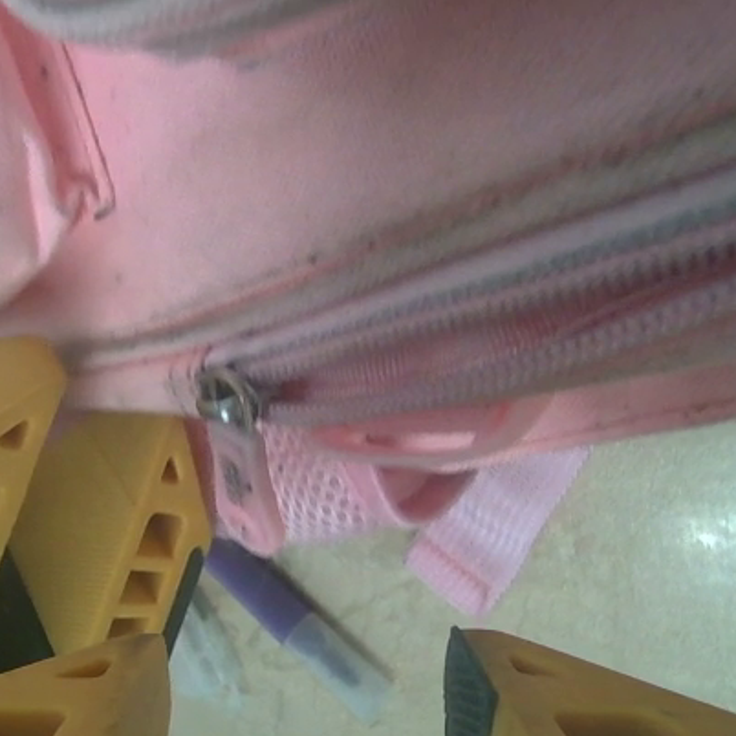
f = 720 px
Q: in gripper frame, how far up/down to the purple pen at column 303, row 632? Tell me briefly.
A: Move the gripper 9.9 centimeters down.
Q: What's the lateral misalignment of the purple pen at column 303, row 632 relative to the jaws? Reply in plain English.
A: 0.5 centimeters left to line up with the purple pen at column 303, row 632.
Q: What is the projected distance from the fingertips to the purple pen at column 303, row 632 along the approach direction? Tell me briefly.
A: 11.3 centimeters more.
